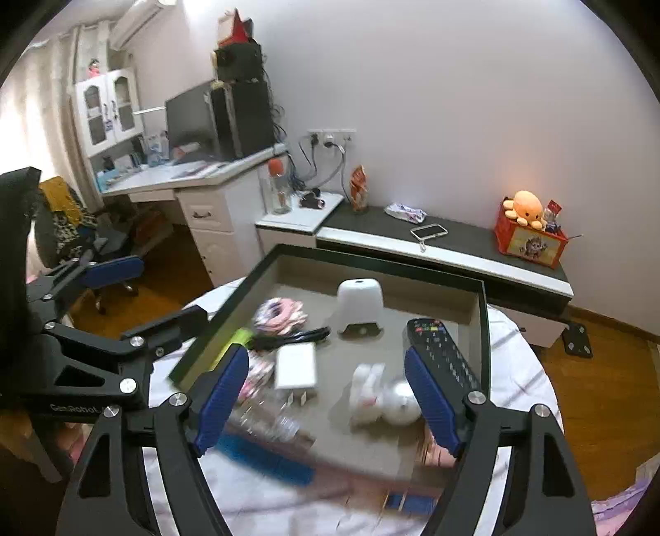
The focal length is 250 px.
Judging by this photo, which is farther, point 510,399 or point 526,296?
point 526,296

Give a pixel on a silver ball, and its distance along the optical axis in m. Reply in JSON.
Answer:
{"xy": [400, 402], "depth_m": 0.183}

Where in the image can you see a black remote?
[444,355]

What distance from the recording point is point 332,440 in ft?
0.654

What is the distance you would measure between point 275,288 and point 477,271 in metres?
0.802

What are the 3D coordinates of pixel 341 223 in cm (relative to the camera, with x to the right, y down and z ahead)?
(7.6, -26.6, 112.2)

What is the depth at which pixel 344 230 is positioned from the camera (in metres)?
1.079

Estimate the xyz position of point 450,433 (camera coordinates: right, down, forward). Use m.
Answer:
(0.039, 0.047, 0.062)

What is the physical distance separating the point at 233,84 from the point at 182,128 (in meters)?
0.628

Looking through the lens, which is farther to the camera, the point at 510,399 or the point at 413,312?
the point at 413,312

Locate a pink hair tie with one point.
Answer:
(281, 313)

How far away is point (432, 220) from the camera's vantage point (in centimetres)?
110.4

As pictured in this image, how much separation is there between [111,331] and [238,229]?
1169 millimetres

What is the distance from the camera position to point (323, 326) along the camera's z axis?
0.998ft

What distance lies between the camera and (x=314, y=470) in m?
0.177

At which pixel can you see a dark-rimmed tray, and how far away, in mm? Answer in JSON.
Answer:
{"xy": [371, 264], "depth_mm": 314}

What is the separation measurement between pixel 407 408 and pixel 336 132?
1208 millimetres

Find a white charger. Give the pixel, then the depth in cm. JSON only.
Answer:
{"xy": [296, 365], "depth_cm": 24.0}

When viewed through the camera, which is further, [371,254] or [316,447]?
[371,254]

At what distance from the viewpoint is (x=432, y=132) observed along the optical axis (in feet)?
2.941

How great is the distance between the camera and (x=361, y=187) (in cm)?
111.7

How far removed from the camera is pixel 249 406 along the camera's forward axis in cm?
22.3
